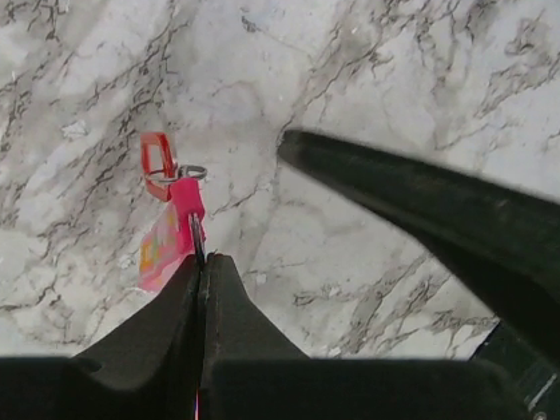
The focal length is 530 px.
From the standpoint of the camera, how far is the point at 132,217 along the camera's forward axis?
254 millimetres

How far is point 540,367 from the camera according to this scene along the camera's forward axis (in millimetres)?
377

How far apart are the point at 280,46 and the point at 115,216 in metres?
0.12

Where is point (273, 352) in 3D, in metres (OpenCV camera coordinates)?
(-0.001, 0.022, 0.080)

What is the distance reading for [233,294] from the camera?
0.11 m

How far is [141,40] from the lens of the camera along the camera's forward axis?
0.24 metres

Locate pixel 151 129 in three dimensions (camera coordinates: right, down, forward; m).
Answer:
(-0.063, -0.039, 0.250)

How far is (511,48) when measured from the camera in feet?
1.05

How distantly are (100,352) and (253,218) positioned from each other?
20.2 cm

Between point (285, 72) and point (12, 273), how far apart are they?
0.548ft

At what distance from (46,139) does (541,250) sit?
0.731ft

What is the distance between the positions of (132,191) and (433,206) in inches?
8.16

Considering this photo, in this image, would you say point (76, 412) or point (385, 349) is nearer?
point (76, 412)

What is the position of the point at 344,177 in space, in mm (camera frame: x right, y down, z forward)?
(8, -4, 71)

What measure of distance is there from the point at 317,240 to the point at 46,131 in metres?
0.15

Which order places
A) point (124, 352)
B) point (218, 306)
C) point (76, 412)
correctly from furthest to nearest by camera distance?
point (218, 306) → point (124, 352) → point (76, 412)

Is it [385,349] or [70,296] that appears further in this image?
[385,349]

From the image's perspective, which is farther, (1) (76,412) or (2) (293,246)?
(2) (293,246)

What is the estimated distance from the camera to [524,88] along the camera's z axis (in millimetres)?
329

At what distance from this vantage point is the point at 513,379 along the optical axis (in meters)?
0.37

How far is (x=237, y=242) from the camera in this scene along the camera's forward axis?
278 millimetres

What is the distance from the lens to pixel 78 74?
233mm

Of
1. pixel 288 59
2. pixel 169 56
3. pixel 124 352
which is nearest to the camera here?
pixel 124 352
